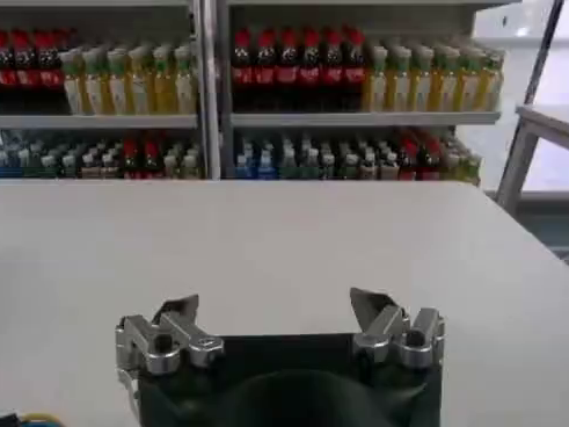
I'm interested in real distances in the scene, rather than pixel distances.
### how far apart pixel (447, 306) and pixel (56, 352)
Don't use digits.
Thirty-four centimetres.

### Estimate the camera's range to pixel (330, 123). Don't use digits.
One hundred twenty-seven centimetres.

### Where along the depth axis is pixel (173, 36), counting from the camera? Don't use digits.
One hundred forty-two centimetres.

### What's the distance to pixel (562, 364) from the camera position? Don't use digits.
Thirty centimetres.

### What's the depth of pixel (56, 352) in this frame? Don't use digits.
Thirty centimetres.

### Please determine how far apart pixel (562, 364) and pixel (330, 123) are. Don't use digits.
One hundred five centimetres.

### Estimate the distance from the camera to pixel (402, 71). Don't use digits.
One hundred twenty-three centimetres.

